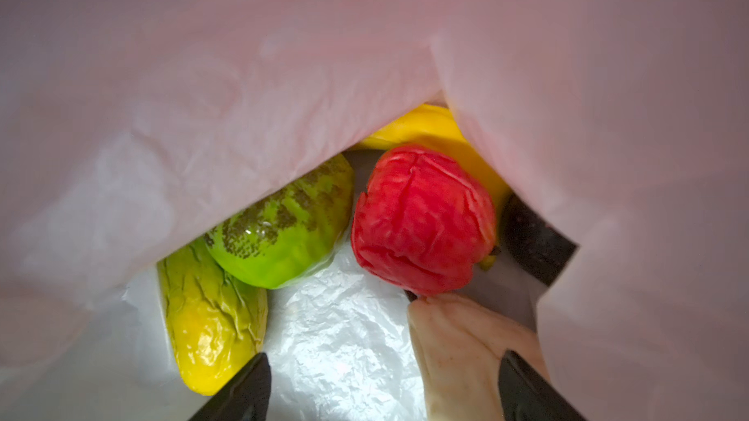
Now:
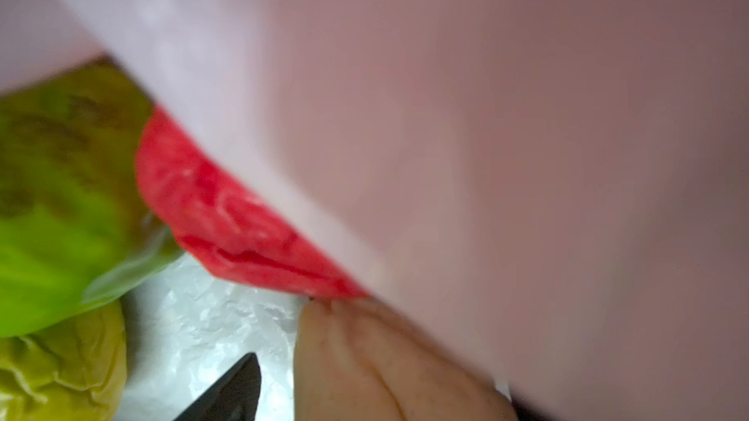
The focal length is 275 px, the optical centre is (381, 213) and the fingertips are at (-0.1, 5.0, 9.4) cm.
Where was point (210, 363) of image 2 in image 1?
[313, 346]
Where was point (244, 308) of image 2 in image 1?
[342, 309]
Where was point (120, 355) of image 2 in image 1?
[264, 327]
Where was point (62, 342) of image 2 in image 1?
[253, 307]
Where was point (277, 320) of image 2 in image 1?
[363, 321]
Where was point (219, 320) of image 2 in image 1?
[323, 316]
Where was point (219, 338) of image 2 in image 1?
[321, 328]
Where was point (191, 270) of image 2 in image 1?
[312, 280]
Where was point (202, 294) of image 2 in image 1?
[316, 296]
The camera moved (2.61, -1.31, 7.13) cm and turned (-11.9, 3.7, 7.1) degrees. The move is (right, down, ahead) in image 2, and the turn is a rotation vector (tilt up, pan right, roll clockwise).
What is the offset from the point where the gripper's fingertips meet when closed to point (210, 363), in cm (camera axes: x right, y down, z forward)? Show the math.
Match in image 1: (313, 346)
Lens distortion: small
With the camera's turn undone = (313, 346) rotated by (11.9, -3.7, -7.1) degrees = (312, 290)
Shift in x = 312 - 210 = 102 px
Pixels from centre = 312 - 381 = -69 px
Depth = (focal length × move right - pixels from centre × move ahead) / shift = (275 × 2.61 - (-69) × 7.13) / 102 = (717.75 - (-491.97)) / 102 = 1209.72 / 102 = 11.9 cm
Right of the camera ≈ -7.4 cm
Down from the camera ≈ 6.1 cm
From the fingertips = (right, down, depth) - fingertips = (-7.4, 6.1, 11.9) - (-0.1, 5.0, 9.4) = (-7.3, 1.1, 2.5) cm
Is that point where the fingertips would close? no
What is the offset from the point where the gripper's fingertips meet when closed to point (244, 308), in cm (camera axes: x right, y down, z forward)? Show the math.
Match in image 1: (342, 309)
Lens distortion: small
With the camera's turn undone = (342, 309) rotated by (11.9, -3.7, -7.1) degrees = (334, 254)
Shift in x = 334 - 244 = 90 px
Pixels from centre = 334 - 381 = -47 px
Depth = (focal length × move right - pixels from centre × move ahead) / shift = (275 × 2.61 - (-47) × 7.13) / 90 = (717.75 - (-335.11)) / 90 = 1052.86 / 90 = 11.7 cm
Right of the camera ≈ -5.9 cm
Down from the camera ≈ 3.8 cm
From the fingertips = (right, down, depth) - fingertips = (-5.9, 3.8, 11.7) - (-0.1, 5.0, 9.4) = (-5.8, -1.2, 2.3) cm
Is that point where the fingertips would close? no
